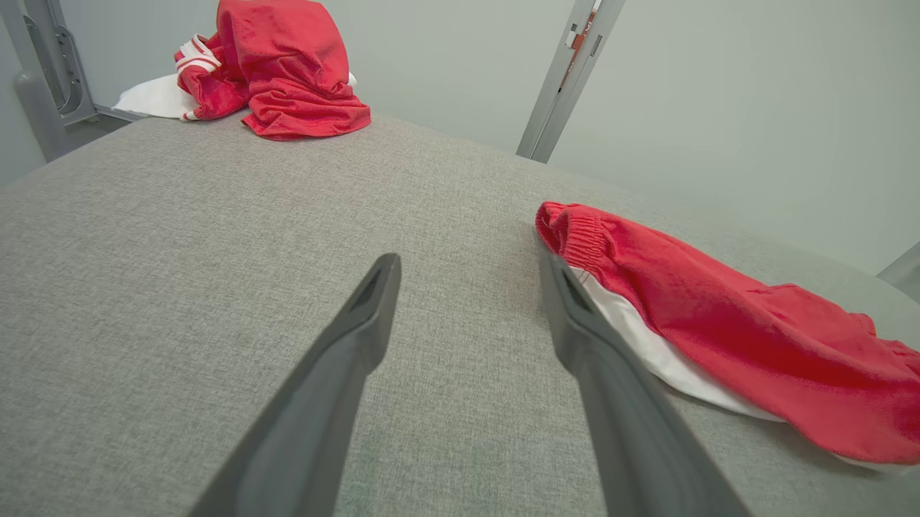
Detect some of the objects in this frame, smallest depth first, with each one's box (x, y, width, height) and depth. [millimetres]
1. red and white garment: [536, 202, 384, 270]; 218 mm
2. red and white garment: [174, 0, 197, 140]; 309 mm

